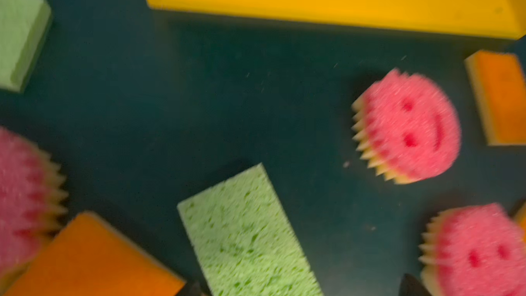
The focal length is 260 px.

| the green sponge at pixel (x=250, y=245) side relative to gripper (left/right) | Left |
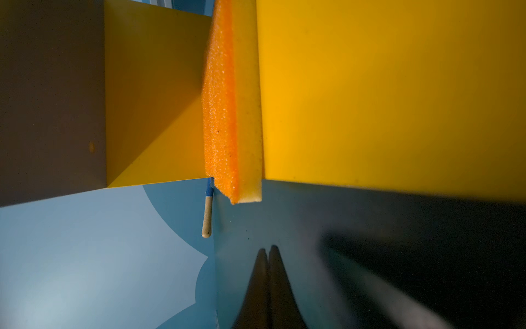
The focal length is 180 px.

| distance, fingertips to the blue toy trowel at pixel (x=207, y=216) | 394 millimetres |
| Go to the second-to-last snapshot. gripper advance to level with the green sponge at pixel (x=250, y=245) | 85 millimetres |
